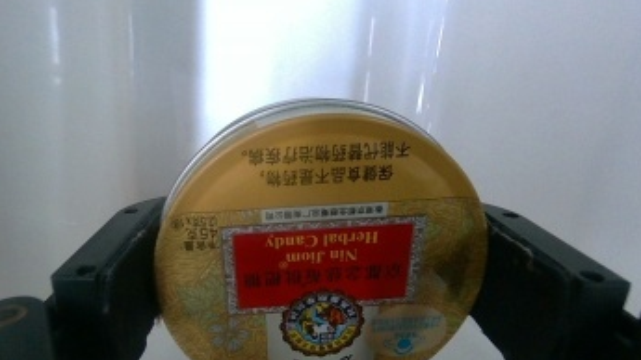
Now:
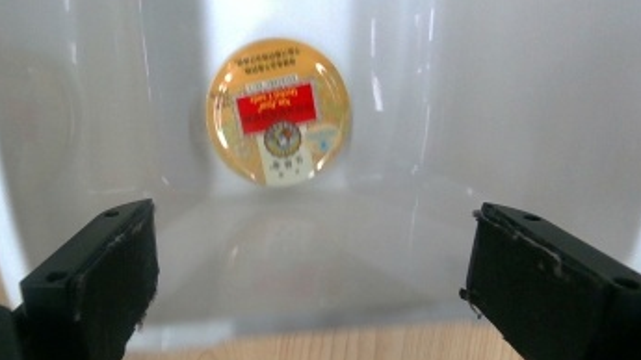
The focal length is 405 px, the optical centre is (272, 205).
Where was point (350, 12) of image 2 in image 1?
[352, 66]
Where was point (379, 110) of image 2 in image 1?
hidden
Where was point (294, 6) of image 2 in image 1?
[295, 56]
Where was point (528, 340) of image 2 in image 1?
on the gripper
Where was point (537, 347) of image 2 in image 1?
on the gripper
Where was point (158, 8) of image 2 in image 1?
[152, 45]
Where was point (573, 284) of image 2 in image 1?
on the gripper
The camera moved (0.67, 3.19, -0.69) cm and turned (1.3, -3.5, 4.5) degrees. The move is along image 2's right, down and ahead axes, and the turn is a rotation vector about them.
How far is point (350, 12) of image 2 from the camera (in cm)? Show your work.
Match in image 1: (352, 66)
Lens distortion: small
Without the rotation = (352, 66) rotated by (-1.3, 3.5, -4.5) degrees = (366, 68)
Disparity in y = 68 - 12 = 56 px
Pixels from centre = 68 - 205 = -137 px
Depth = (focal length * move down - pixels from centre * move ahead) / disparity = (405 * 3.19 - (-137) * (-0.69)) / 56 = (1291.95 - 94.53) / 56 = 1197.42 / 56 = 21.4 cm
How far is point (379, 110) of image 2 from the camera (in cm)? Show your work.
Match in image 1: hidden, so can't triangulate
Depth: about 22.4 cm
